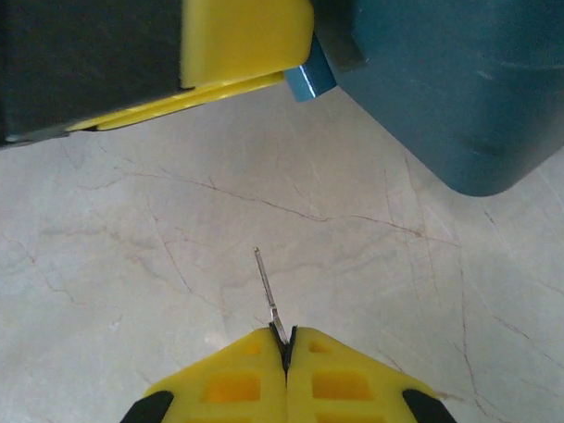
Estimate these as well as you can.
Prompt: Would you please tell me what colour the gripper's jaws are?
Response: Mostly yellow, with black parts.

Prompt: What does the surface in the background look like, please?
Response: It is a pale, marble-like surface with thin brownish and reddish veins.

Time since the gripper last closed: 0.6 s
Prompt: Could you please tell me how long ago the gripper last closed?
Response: The gripper last closed 0.6 seconds ago.

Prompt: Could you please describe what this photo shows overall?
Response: A gripper at the bottom of the view is holding a thin, silvery metal item between the tips of its two jaws. Beyond it is a pale, veined surface, with a black and yellow object at the top left and a large dark blue-green object at the top right.

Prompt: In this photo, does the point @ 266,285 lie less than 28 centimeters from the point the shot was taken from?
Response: yes

